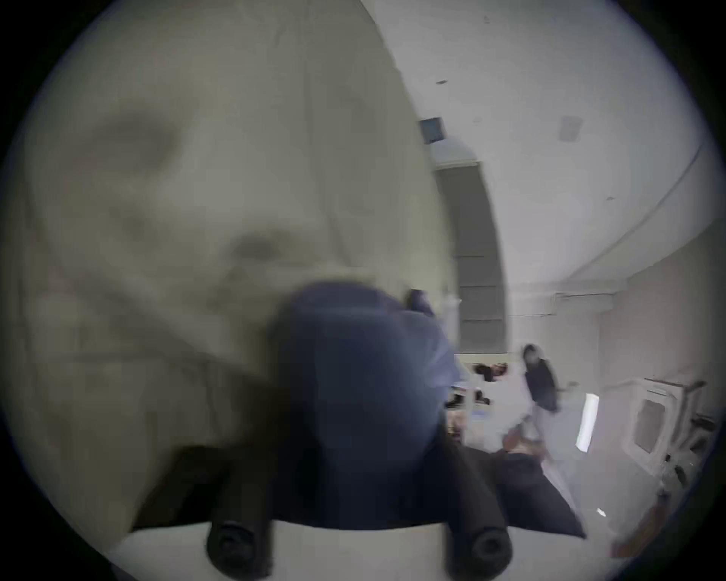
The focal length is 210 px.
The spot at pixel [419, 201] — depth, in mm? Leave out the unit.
455

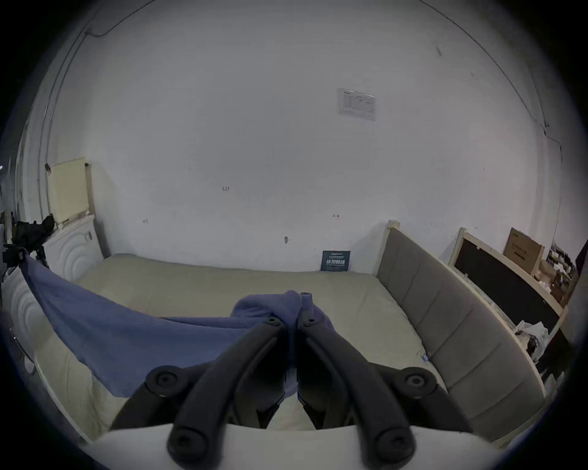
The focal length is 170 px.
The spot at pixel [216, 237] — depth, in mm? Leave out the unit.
965

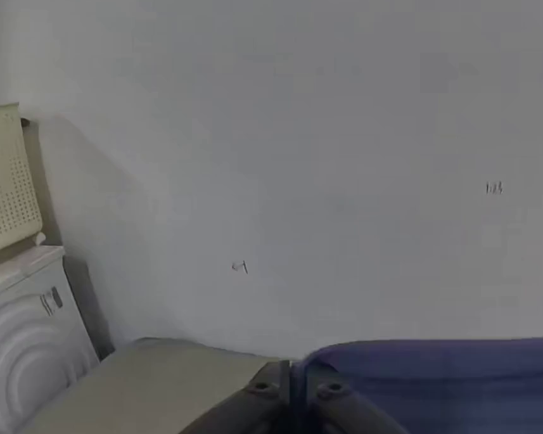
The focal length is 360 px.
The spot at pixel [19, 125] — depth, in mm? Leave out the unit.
1003

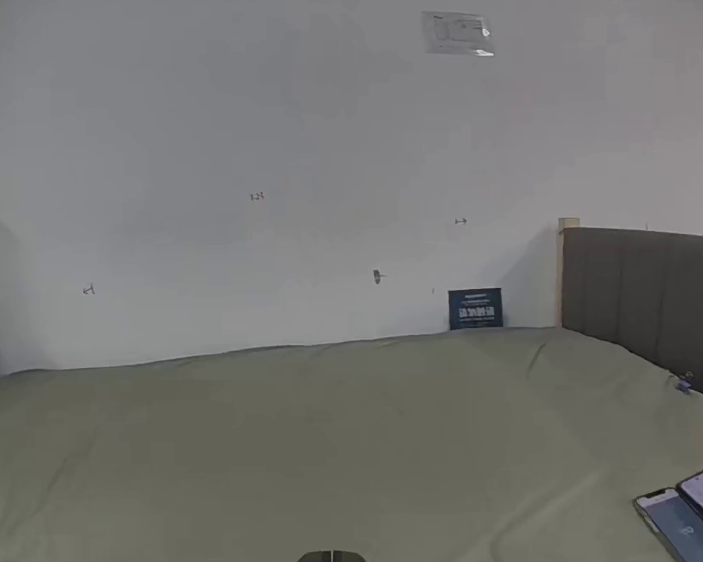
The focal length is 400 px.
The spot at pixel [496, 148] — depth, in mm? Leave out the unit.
1201

